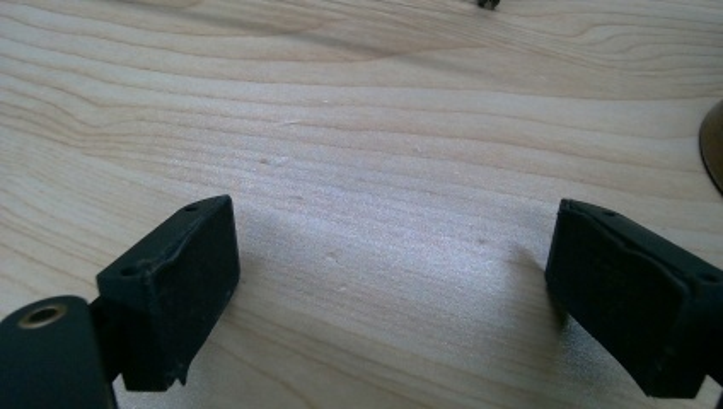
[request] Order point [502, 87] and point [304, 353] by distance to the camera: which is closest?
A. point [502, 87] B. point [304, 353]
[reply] B
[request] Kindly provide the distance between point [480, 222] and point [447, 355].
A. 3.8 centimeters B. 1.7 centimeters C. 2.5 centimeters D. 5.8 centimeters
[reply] A
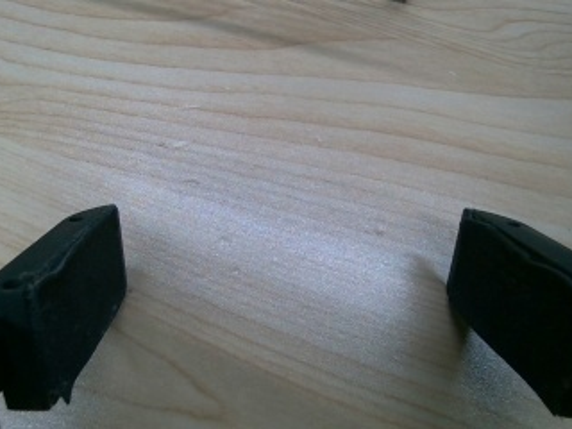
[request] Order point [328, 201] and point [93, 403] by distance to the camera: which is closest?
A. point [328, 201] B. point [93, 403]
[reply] B
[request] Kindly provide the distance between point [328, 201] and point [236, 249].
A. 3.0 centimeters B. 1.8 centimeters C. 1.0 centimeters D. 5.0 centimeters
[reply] A
